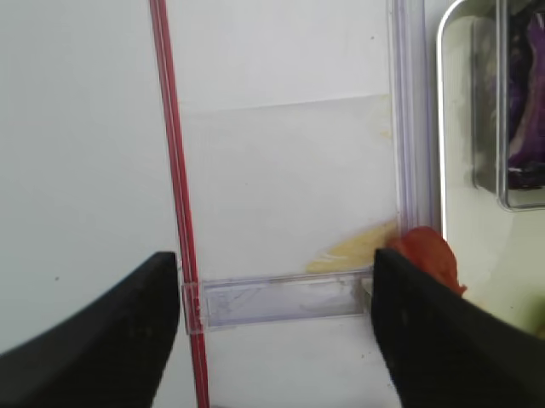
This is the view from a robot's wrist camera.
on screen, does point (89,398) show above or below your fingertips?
In the 2D image, point (89,398) is below the fingertips.
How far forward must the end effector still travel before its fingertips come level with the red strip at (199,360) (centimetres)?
Around 15.3 cm forward.
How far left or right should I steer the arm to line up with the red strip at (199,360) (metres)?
For the red strip at (199,360): 0.057 m left.
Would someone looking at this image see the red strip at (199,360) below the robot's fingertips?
Yes.
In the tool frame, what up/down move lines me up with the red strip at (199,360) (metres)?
It's 0.177 m down.
